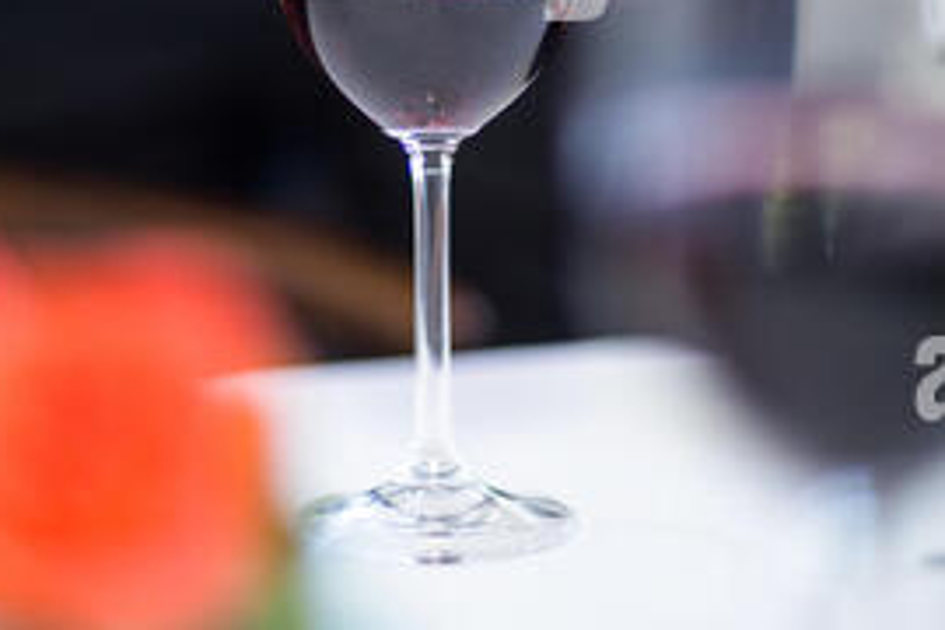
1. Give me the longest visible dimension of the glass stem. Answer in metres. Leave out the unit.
0.082
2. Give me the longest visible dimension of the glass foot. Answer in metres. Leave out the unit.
0.066
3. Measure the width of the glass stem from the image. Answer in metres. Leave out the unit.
0.009
